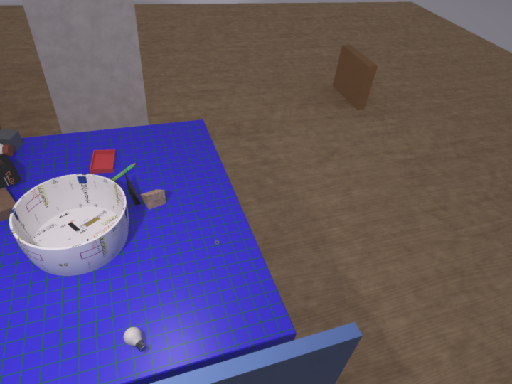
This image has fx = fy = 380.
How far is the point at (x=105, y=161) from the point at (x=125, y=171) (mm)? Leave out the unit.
74

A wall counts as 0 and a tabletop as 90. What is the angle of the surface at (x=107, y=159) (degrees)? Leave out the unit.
90

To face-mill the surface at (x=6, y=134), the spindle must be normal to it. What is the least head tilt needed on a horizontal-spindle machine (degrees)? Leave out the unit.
90

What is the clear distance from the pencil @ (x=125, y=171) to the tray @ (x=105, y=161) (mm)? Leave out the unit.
20

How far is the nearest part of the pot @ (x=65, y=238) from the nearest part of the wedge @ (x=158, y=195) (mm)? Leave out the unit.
54

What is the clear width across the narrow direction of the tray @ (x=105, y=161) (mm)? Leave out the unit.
51

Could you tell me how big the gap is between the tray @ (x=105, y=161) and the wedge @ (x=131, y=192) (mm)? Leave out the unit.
76

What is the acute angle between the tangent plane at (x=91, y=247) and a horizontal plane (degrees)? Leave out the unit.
89

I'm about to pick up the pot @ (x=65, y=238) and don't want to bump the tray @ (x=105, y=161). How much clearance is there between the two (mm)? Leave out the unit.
117

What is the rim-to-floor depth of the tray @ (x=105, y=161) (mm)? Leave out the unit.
11

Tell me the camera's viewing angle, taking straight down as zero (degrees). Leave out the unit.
48

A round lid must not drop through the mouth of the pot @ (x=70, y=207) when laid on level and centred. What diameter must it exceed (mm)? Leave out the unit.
204

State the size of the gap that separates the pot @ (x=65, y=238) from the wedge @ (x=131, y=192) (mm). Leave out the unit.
35

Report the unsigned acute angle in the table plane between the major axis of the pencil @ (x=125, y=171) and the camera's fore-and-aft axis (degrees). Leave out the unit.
23

